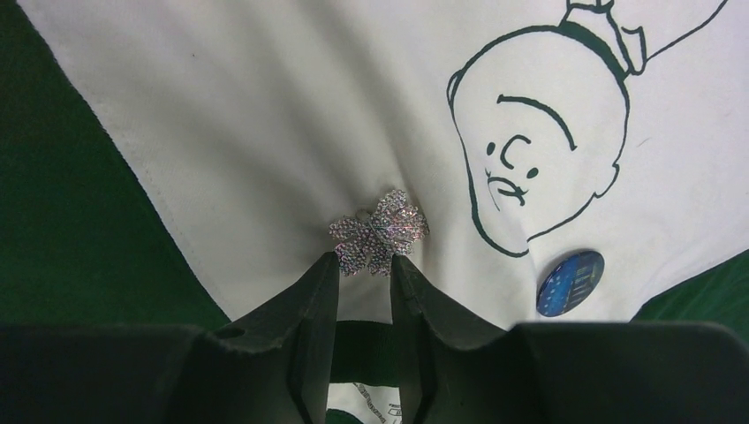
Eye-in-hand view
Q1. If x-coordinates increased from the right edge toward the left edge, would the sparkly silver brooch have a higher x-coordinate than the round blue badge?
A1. yes

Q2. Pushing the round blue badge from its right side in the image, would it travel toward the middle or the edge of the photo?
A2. the middle

